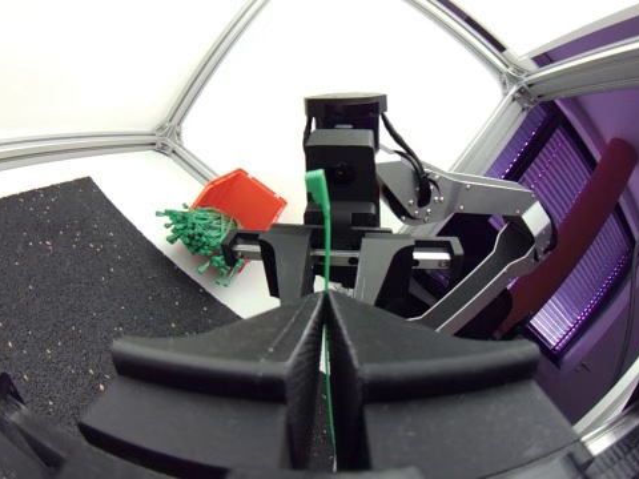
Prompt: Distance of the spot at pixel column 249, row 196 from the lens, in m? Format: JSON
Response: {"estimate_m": 0.691}

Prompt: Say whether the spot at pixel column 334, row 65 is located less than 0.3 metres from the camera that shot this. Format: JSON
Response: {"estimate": false}

